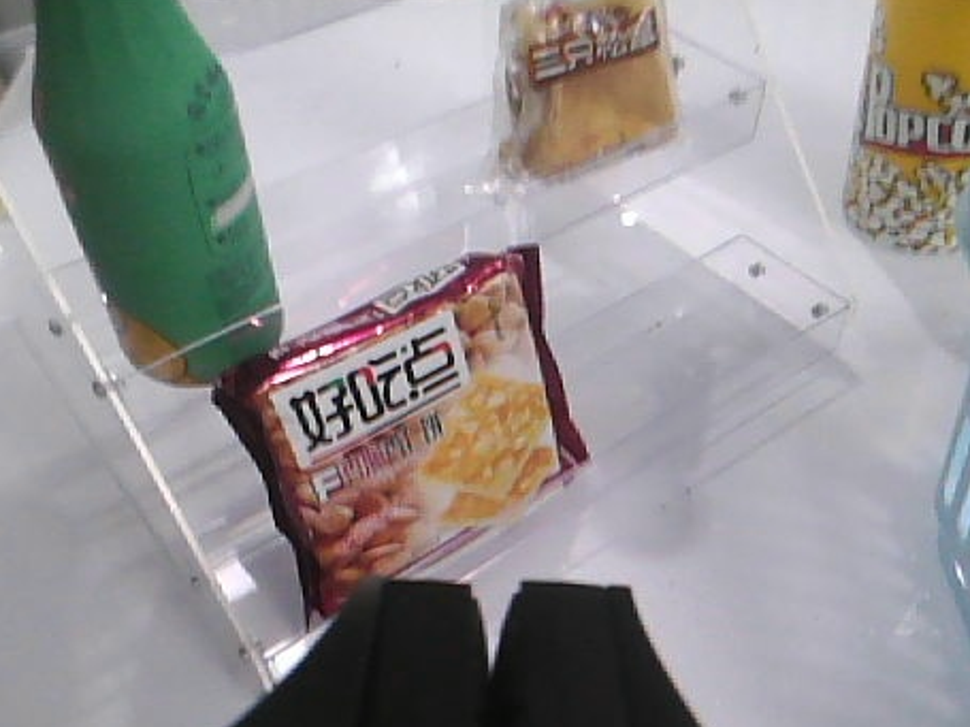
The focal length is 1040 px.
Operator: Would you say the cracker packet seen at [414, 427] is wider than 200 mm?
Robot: nope
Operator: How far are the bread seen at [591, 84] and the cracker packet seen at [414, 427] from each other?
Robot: approximately 175 mm
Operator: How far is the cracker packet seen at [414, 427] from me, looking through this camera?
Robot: approximately 414 mm
